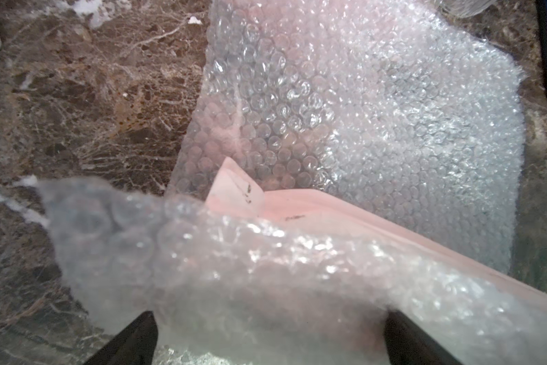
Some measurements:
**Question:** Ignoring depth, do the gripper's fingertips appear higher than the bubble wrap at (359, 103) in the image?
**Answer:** No.

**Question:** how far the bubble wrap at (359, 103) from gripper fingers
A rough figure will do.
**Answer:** Something like 17 centimetres.

